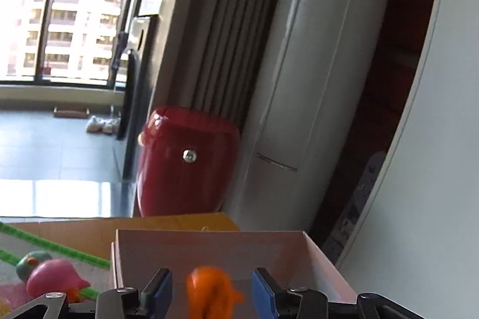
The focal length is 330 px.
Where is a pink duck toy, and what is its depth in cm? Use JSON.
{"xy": [54, 275], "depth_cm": 24.3}
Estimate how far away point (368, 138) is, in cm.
106.5
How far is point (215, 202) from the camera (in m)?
0.89
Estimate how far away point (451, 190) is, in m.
0.58
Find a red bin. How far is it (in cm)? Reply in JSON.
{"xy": [188, 154], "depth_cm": 72.8}
